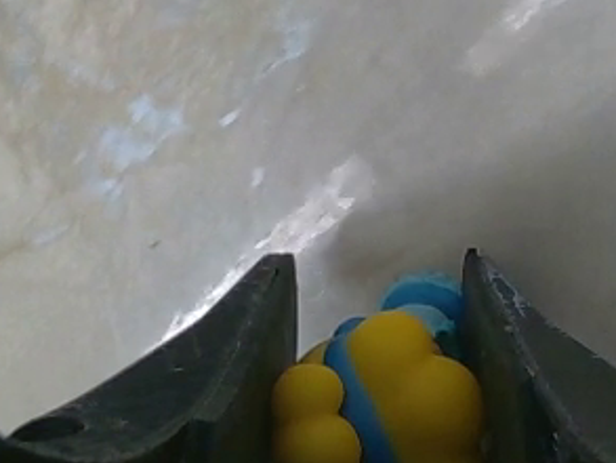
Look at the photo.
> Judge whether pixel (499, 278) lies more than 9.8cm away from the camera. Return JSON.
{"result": true}
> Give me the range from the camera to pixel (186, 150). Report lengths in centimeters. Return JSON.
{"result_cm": 17.1}
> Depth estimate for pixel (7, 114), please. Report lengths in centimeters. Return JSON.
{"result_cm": 18.8}
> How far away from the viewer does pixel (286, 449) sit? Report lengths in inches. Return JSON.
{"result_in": 4.6}
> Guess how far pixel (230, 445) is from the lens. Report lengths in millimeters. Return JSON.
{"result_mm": 89}
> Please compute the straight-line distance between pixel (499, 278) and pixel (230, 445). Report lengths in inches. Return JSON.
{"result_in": 2.3}
